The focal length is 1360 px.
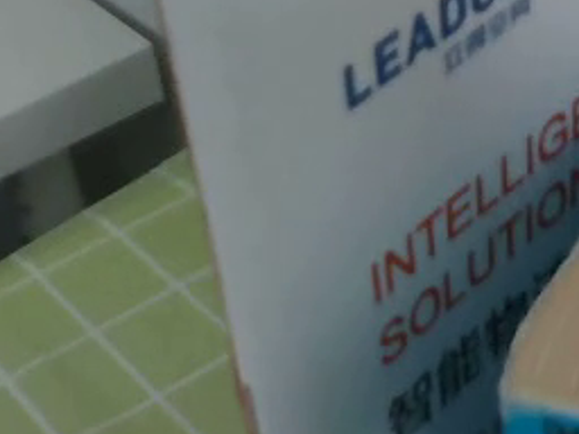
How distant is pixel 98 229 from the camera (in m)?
0.552

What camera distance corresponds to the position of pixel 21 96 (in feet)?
2.060

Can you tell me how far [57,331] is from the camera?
1.664 feet

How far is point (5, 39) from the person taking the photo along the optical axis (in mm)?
670

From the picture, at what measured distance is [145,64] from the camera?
2.144ft

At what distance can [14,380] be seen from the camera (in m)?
0.489

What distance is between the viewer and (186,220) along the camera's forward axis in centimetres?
55.0

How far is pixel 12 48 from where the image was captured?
0.661 meters
